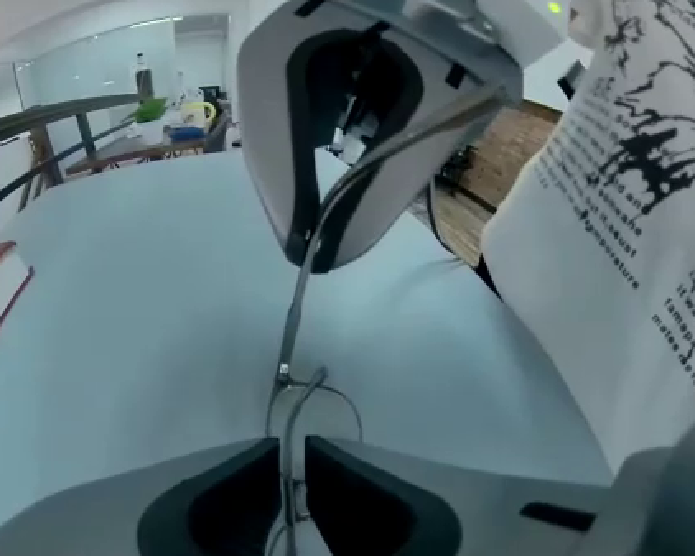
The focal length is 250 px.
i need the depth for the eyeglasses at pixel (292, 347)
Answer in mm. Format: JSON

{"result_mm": 162}

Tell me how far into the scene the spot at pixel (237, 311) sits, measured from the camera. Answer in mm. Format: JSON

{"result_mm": 182}

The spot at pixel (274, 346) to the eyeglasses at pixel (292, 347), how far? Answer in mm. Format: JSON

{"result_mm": 14}

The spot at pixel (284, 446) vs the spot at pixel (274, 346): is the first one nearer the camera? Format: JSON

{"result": true}

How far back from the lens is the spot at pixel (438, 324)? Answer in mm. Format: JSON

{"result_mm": 215}

